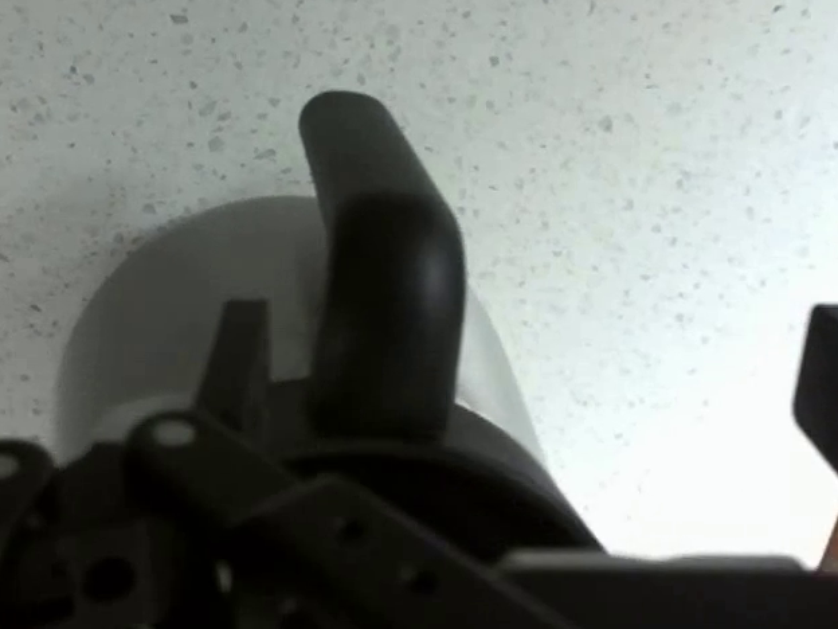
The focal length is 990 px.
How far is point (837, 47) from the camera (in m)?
0.361
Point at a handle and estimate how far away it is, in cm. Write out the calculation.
Pixel: (383, 391)
Edges: (328, 267), (462, 263)
Size in the image = sqrt((462 - 328)**2 + (267 - 263)**2) = 134 px
Physical size ~ 2.6 cm
Depth = focal length * physical size / size in the image = 990 * 2.6 / 134 = 19.2 cm
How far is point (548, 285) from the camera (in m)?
0.367
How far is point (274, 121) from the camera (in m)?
0.336
